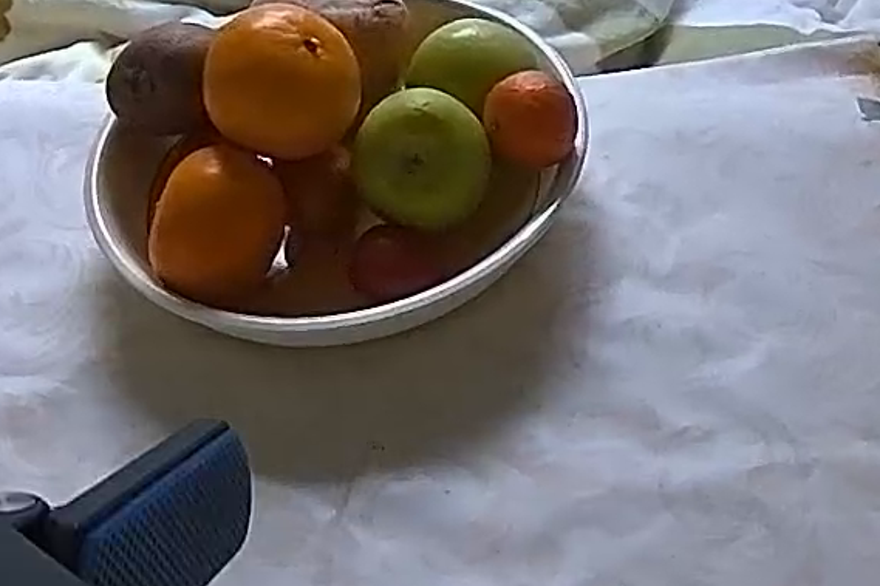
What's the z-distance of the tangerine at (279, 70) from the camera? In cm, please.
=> 38.9 centimeters
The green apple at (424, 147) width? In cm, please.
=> 5.1 centimeters
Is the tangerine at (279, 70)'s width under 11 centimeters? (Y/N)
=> Y
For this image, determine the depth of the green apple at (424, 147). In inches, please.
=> 15.8 inches
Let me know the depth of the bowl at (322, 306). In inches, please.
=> 16.1 inches
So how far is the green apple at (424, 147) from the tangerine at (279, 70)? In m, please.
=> 0.058 meters
